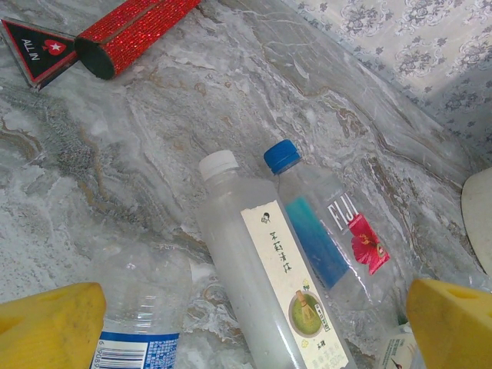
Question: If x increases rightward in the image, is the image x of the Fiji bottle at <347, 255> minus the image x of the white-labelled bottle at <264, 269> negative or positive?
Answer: positive

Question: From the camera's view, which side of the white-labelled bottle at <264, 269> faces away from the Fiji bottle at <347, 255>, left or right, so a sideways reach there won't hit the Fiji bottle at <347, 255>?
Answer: left

